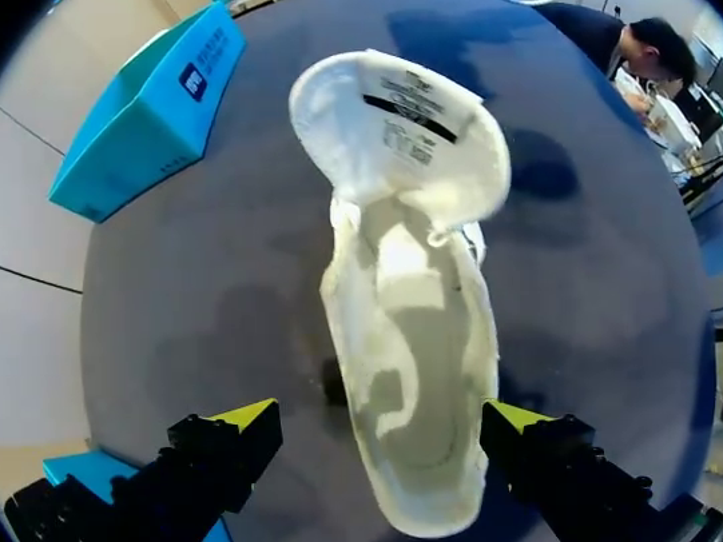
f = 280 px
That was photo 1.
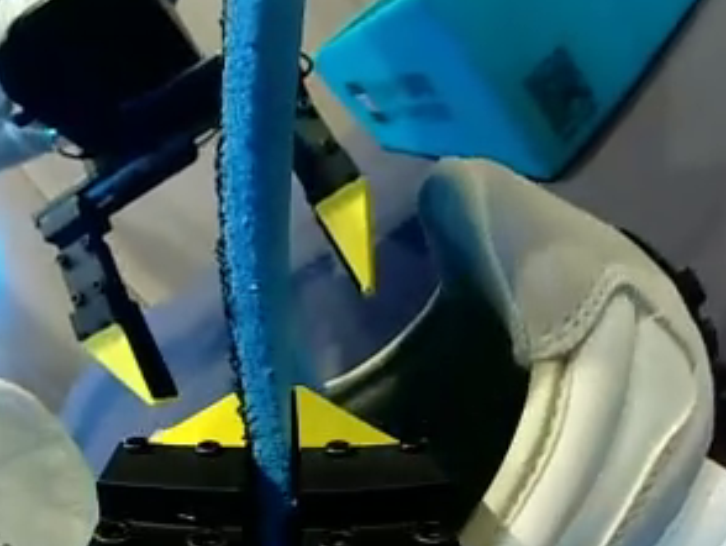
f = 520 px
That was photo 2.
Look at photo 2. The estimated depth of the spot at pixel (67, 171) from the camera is 1638 mm.
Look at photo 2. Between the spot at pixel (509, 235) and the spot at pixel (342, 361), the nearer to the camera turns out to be the spot at pixel (509, 235).
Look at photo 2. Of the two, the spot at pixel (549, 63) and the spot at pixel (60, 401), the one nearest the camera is the spot at pixel (549, 63).
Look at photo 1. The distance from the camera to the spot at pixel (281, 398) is 216 mm.
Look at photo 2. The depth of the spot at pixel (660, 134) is 255 mm.
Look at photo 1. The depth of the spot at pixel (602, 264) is 192 mm.
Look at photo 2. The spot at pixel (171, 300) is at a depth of 832 mm.
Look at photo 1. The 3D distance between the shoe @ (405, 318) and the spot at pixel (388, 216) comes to 83 mm.
